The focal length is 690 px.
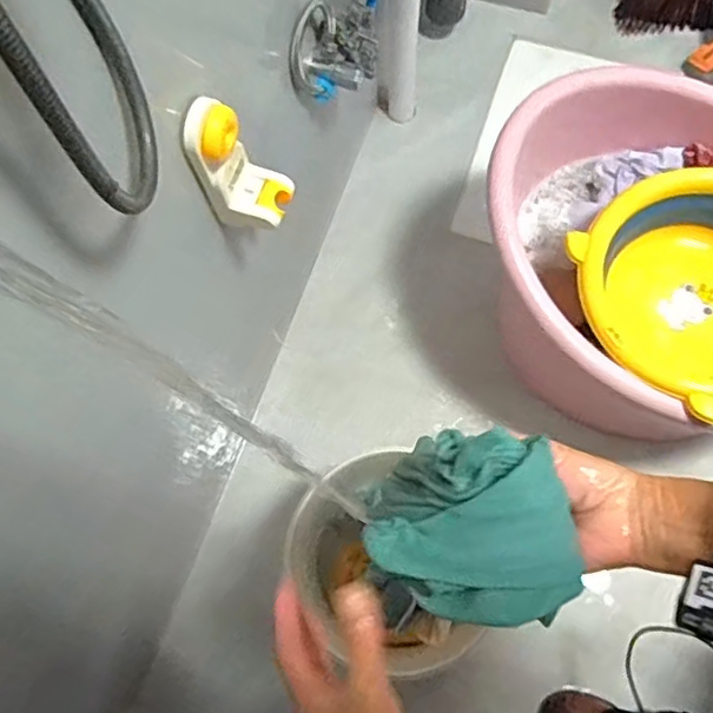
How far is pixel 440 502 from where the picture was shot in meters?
0.397

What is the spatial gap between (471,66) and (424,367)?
58.1cm

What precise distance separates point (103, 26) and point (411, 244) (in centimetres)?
79.2

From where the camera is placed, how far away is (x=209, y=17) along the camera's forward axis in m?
1.284

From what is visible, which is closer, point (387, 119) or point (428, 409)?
point (428, 409)

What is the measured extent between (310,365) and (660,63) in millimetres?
881

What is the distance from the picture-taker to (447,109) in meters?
1.262

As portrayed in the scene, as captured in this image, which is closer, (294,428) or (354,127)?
(294,428)

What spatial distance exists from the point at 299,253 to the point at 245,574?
525 mm

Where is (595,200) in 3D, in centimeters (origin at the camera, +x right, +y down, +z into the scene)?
(33.5, -21.8, 96.9)

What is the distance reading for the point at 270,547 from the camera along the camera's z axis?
110.6 centimetres

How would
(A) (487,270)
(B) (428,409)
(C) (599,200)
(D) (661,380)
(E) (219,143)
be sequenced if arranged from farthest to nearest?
(A) (487,270) → (B) (428,409) → (C) (599,200) → (D) (661,380) → (E) (219,143)

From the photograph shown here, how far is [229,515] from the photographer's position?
1.099 meters

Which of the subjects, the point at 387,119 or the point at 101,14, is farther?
the point at 387,119

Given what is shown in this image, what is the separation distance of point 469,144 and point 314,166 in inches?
11.39

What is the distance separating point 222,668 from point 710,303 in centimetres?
85.0

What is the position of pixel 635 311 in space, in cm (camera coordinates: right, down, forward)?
(34.5, -5.5, 85.5)

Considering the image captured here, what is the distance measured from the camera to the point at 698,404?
30.68 inches

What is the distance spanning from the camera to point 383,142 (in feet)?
4.053

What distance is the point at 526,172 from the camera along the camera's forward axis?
1025 millimetres

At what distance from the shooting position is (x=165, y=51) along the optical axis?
1323mm

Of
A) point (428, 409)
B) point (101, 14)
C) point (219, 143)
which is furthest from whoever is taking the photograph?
point (428, 409)

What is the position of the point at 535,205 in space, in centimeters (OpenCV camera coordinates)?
(25.2, -21.2, 97.4)
